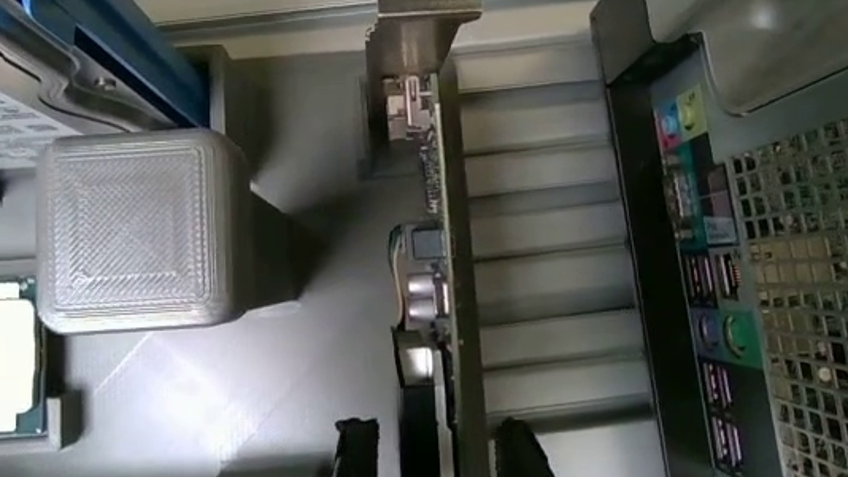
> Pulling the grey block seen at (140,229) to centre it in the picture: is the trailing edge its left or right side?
Left.
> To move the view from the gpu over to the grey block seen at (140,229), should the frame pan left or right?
Left.
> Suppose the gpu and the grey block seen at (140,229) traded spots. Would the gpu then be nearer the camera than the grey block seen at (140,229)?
Yes.
